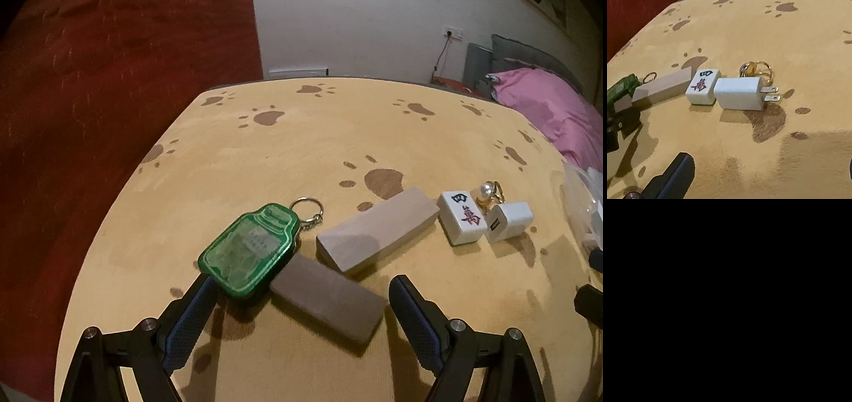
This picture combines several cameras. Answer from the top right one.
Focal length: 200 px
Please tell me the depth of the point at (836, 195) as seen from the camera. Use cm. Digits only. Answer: 11.9
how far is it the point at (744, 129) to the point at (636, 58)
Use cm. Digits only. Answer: 29.3
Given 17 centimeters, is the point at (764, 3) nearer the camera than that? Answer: no
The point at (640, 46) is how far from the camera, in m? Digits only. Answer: 0.402
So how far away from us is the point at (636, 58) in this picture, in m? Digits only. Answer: 0.370
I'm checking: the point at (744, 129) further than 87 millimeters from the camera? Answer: yes
